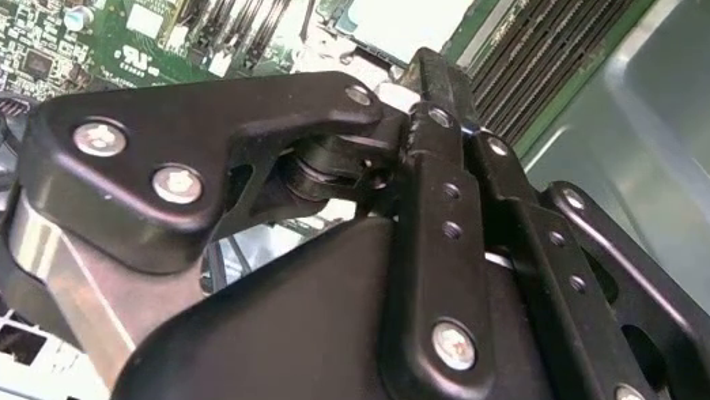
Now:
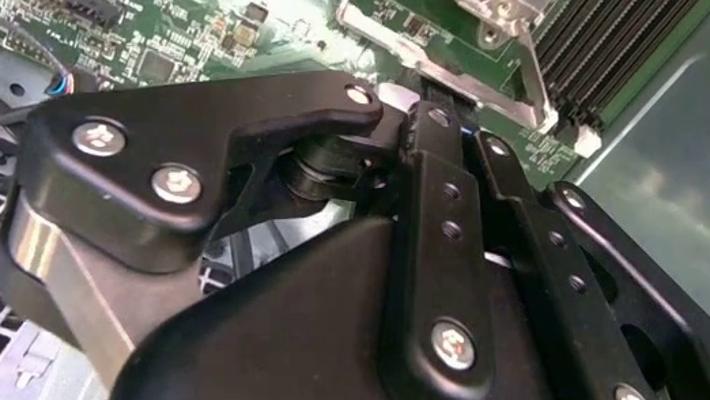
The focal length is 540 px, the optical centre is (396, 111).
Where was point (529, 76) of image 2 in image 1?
hidden
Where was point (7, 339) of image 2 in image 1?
[44, 339]
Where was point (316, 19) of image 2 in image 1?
hidden
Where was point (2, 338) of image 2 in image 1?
[40, 338]
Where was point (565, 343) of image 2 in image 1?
on the gripper
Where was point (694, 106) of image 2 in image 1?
[558, 167]
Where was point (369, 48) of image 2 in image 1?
hidden
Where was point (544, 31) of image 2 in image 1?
hidden
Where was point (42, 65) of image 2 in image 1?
hidden
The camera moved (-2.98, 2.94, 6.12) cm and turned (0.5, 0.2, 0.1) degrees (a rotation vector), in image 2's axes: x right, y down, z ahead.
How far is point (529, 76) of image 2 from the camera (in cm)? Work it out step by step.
Match in image 1: hidden, so can't triangulate
Depth by eye ~ 19.9 cm
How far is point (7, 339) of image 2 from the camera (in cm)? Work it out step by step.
Match in image 1: (44, 339)
Lens distortion: small
Corrected for the turn = (44, 339) rotated by (-0.5, -0.2, -0.1) degrees = (40, 346)
Parallax in x = 40 - 7 = 33 px
Pixels from centre = 40 - 396 = -356 px
Depth = (focal length * move right - pixels from centre * move ahead) / parallax = (540 * (-2.98) - (-356) * 6.12) / 33 = (-1609.2 - (-2178.72)) / 33 = 569.52 / 33 = 17.3 cm
